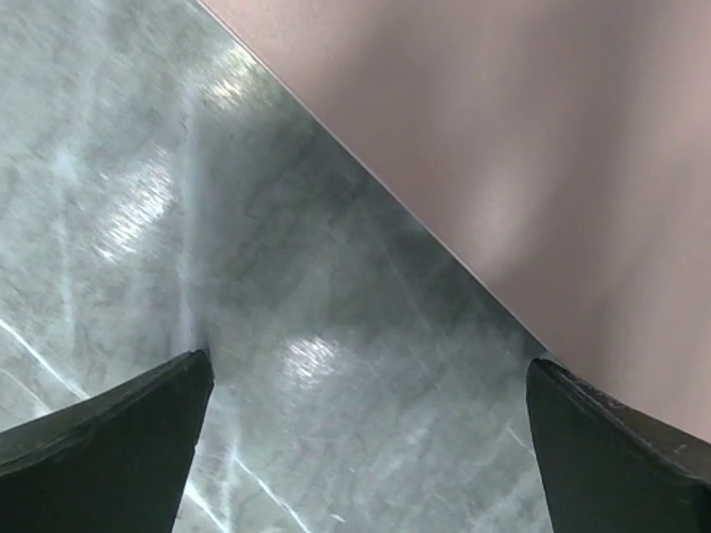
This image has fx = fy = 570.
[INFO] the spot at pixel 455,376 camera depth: 15.6 centimeters
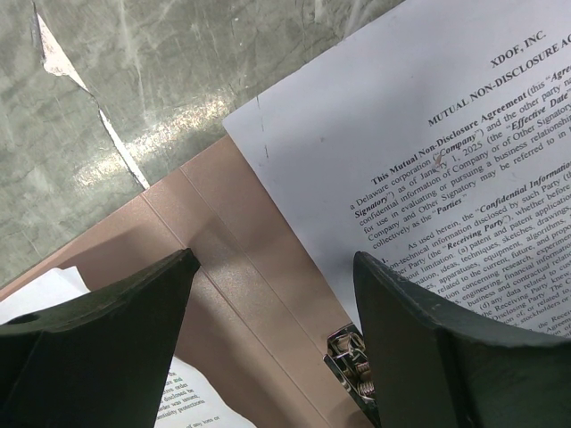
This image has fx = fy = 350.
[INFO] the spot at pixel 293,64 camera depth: 12.6 centimeters
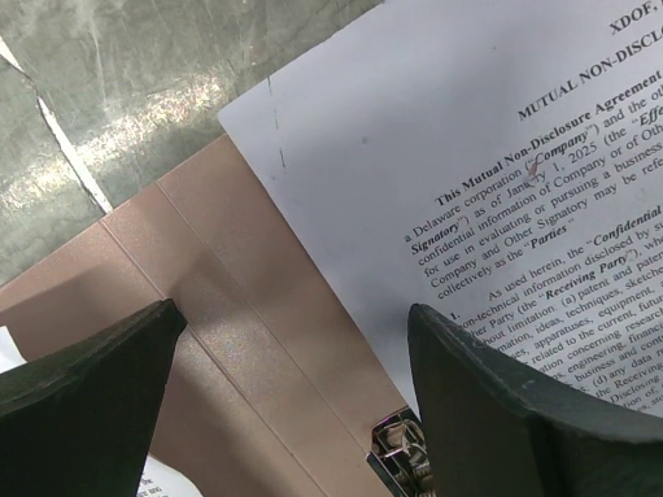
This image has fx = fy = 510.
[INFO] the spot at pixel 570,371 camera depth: 16.4 centimeters
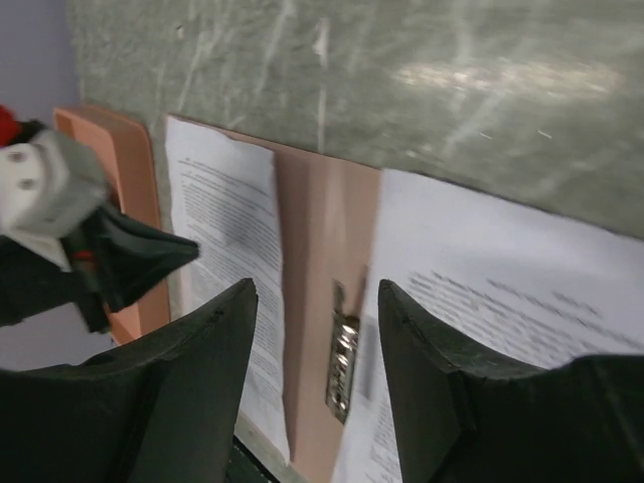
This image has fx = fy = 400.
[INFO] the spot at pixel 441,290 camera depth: 21.8 centimeters
